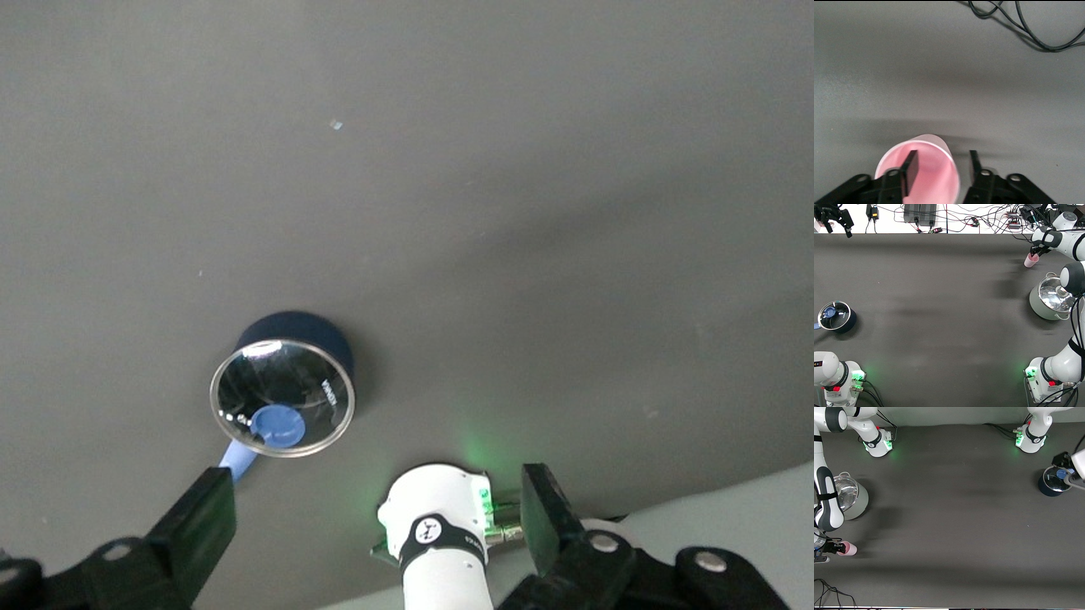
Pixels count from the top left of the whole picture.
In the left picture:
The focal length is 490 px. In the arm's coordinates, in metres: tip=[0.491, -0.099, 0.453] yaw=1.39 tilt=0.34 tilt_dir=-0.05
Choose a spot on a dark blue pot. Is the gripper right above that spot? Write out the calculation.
Dark blue pot: pixel (306, 334)
Spot straight below the gripper: (381, 203)
Gap right in the image ≈ -0.097 m
Gap up in the image ≈ -0.144 m
Image right, in the arm's axes = (cos(yaw), sin(yaw)) = (cos(1.39), sin(1.39)) = (0.180, 0.984)
Image up, in the arm's axes = (-sin(yaw), cos(yaw)) = (-0.984, 0.180)
Move = gap right * image right + gap up * image up = -0.097 * (0.180, 0.984) + (-0.144) * (-0.984, 0.180) = (0.124, -0.121) m
Goal = tip + move = (0.491, -0.099) + (0.124, -0.121) = (0.615, -0.220) m
Distance to move = sqrt(0.124^2 + (-0.121)^2) = 0.173 m
Lined up (within 0.02 m)? 0.173 >= 0.02, so no
